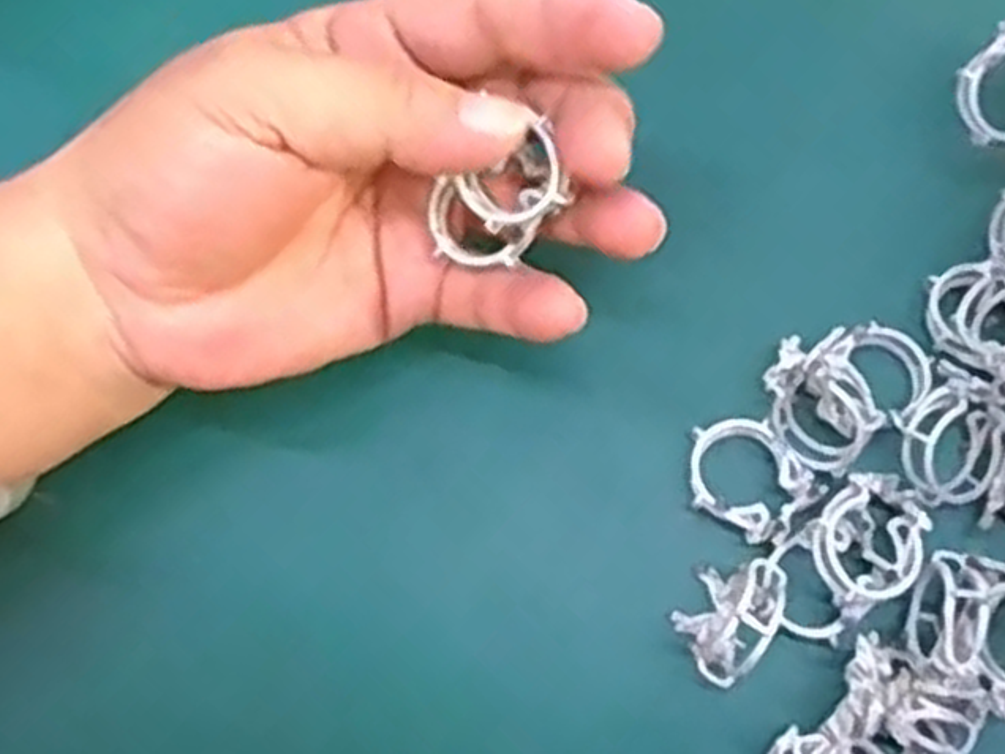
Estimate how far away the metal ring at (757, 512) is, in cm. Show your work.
Opposite edges: (690, 488), (826, 488)
True size ~ 3.3 cm
Size in the image = 826 - 690 = 136 px
Focal length ~ 1180 px
Depth = focal length * true size / size in the image = 1180 * 3.3 / 136 = 28.6 cm
